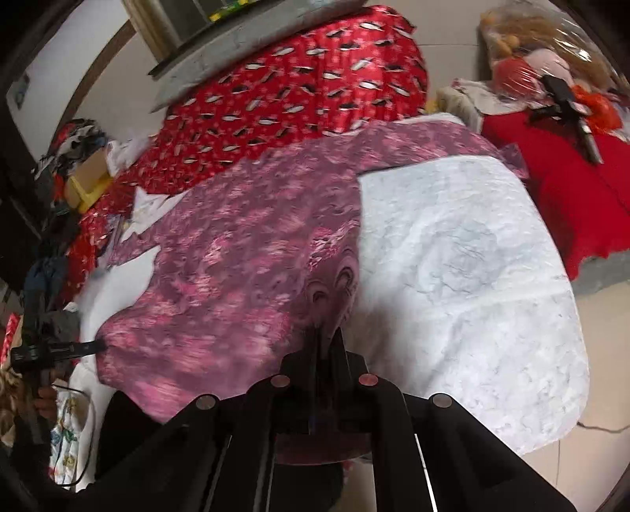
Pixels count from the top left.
<question>The surface at (462, 166) closer than the surface at (375, 286)?</question>
<answer>No</answer>
<question>What is the depth value of the surface at (467, 256)?</question>
<answer>Somewhere near 221 mm.</answer>
<question>Quick sanity check: the surface at (486, 285) more than 450 mm out from the camera?</question>
<answer>No</answer>
<question>What's the depth of the surface at (485, 236) in this frame?</question>
<answer>Roughly 226 mm.</answer>
<question>How much is the distance from the surface at (391, 268) to the surface at (492, 247)?</question>
<answer>Estimated: 121 mm.</answer>
